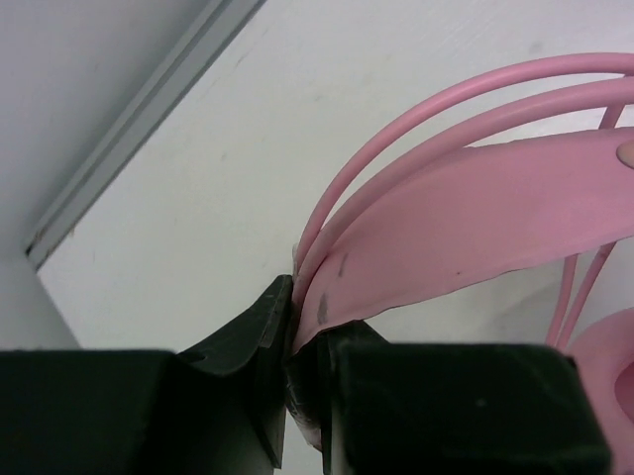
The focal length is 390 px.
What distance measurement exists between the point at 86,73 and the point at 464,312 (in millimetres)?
416

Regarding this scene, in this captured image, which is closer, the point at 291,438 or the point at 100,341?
the point at 291,438

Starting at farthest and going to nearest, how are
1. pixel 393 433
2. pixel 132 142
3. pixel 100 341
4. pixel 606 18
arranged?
pixel 100 341, pixel 132 142, pixel 606 18, pixel 393 433

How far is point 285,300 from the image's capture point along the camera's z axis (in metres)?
0.118

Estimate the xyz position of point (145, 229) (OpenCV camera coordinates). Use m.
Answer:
(-0.186, -0.015, 0.411)

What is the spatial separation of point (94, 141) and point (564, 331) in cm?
50.2

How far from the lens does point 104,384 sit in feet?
0.106

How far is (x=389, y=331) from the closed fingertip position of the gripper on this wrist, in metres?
0.199

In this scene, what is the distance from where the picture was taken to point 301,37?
322 mm

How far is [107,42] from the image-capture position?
0.362 m

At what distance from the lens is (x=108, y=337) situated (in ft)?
1.486

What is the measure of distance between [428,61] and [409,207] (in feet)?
0.775

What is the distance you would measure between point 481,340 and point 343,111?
21.5 cm

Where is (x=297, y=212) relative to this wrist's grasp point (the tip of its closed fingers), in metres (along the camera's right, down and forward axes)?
(-0.014, -0.043, 0.194)

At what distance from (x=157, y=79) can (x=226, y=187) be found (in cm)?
14.9

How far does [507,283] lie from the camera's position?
0.951 ft

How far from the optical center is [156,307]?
1.376 ft

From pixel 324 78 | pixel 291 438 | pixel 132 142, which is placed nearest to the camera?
pixel 324 78

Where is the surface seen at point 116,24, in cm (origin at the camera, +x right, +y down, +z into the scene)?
(-18.8, -20.2, 35.3)

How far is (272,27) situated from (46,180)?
33.6 centimetres

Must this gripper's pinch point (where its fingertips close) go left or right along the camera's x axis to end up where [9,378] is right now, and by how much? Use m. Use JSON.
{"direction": "left", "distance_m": 0.021}

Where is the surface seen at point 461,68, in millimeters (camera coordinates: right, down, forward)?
(104, -128, 282)

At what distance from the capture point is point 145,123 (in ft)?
1.327

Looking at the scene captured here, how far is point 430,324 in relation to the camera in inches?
12.39

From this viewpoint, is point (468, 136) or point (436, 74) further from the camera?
point (436, 74)

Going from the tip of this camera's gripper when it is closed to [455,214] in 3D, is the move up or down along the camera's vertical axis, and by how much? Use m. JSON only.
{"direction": "up", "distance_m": 0.023}

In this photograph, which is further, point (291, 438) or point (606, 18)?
point (291, 438)
